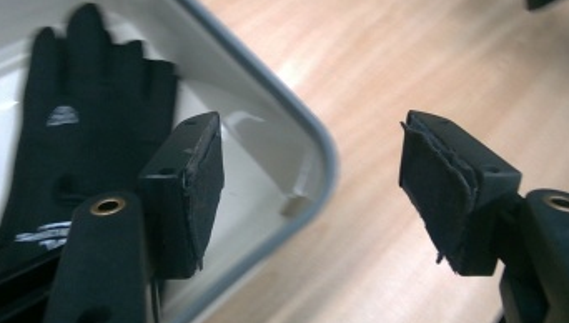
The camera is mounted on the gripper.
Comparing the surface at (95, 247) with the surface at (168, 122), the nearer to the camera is the surface at (95, 247).
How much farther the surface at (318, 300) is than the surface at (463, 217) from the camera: 16.1 cm.
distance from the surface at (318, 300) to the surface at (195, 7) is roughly 19.9 cm
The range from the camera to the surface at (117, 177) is 21.9 cm.
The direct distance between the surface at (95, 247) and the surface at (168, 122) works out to 19.7 cm.
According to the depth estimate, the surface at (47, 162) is 21.8 cm from the camera.
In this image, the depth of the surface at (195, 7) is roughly 21.1 cm.
